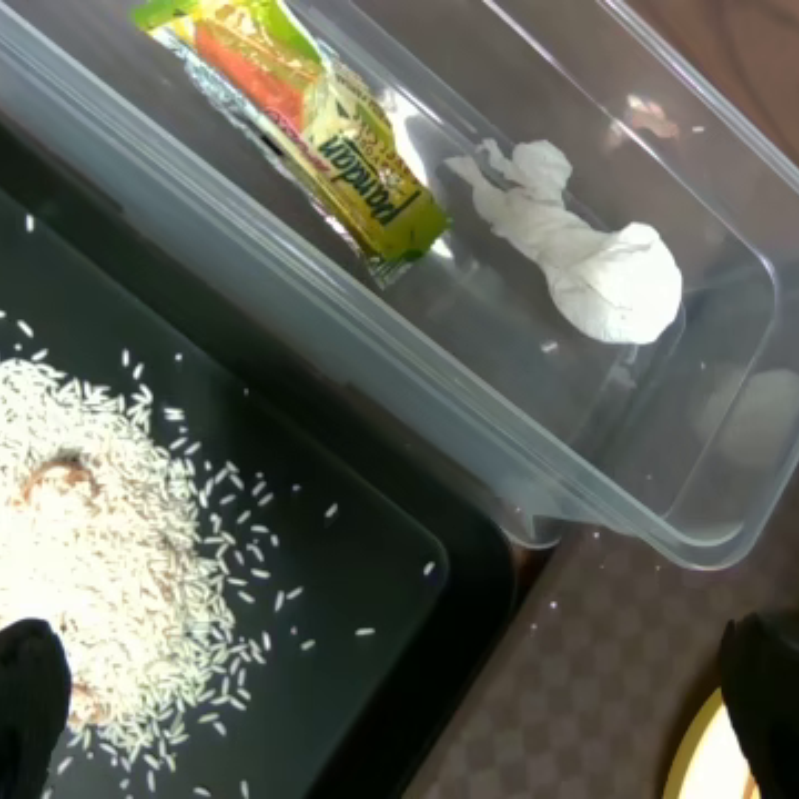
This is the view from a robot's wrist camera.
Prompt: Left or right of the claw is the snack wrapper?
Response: Left.

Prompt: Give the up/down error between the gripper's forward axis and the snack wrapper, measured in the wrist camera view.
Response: Up: 1.7 inches.

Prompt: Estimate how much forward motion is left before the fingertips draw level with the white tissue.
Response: 8.3 inches.

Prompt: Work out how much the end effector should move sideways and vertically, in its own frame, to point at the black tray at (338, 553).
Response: Left: 0.8 inches, down: 4.1 inches.

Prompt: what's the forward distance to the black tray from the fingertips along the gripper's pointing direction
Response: 6.1 inches.

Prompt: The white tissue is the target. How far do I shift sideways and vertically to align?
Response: Right: 3.0 inches, up: 0.1 inches.

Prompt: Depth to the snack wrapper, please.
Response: 10.9 inches.

